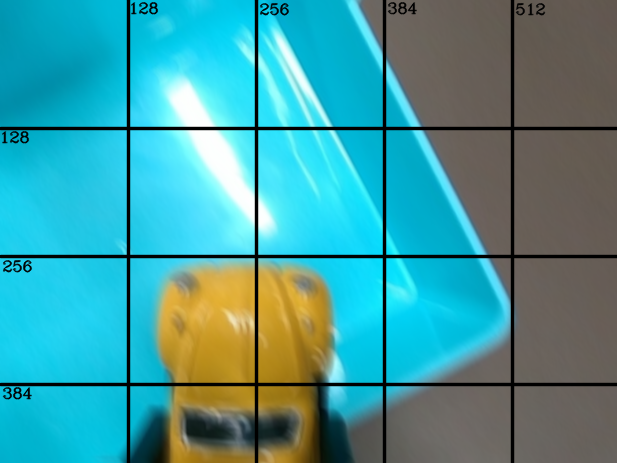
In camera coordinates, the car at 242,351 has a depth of 5.3 inches.
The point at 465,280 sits 10.6 inches from the camera.
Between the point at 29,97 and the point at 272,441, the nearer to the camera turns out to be the point at 272,441.
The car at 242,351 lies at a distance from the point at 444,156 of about 9.8 inches.
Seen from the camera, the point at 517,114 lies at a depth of 13.8 inches.
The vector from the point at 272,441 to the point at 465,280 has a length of 6.6 inches.
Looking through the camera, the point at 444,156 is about 13.6 inches away.
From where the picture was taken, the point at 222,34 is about 13.1 inches away.
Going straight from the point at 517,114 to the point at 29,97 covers 12.0 inches.
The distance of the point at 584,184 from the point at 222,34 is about 9.9 inches.
